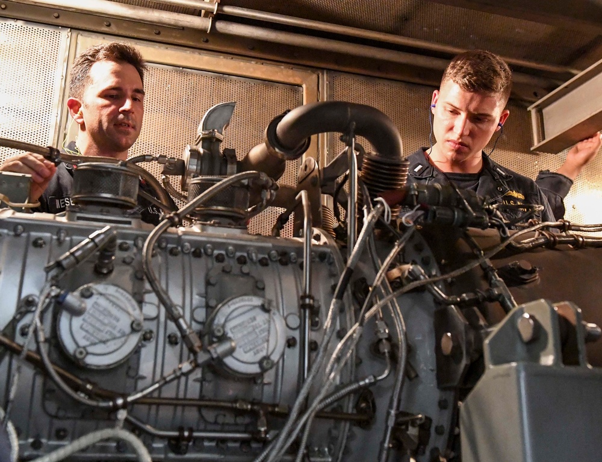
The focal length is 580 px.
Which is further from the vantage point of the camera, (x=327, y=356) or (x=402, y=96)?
(x=402, y=96)

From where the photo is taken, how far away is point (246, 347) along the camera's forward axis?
1.09 meters

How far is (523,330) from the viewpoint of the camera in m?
0.96

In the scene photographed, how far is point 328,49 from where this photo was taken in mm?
3006

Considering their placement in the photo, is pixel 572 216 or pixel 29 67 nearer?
pixel 29 67

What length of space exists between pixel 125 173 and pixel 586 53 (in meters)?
2.90

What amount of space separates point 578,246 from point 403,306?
510 millimetres

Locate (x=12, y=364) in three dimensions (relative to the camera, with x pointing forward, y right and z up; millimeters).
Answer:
(1021, -510, -236)

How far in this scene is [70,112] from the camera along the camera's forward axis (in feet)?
8.56

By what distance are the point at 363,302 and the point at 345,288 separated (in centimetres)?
11

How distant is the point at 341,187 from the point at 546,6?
179 cm

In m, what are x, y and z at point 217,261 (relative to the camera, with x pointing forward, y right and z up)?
(1.21, -0.17, -0.06)

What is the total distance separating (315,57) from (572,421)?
2513 millimetres

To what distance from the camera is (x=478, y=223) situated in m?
1.31

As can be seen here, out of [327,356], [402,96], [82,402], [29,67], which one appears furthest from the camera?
[402,96]

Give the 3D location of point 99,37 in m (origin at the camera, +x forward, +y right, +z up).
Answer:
(2.82, -0.99, 0.95)

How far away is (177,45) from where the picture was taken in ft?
9.55

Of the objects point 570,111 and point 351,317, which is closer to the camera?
point 351,317

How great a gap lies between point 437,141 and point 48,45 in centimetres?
190

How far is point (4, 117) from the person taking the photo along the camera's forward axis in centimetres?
263

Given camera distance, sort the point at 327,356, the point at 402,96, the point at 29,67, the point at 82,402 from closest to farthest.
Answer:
the point at 82,402
the point at 327,356
the point at 29,67
the point at 402,96

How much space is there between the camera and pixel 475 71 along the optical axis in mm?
2520

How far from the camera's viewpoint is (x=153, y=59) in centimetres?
287
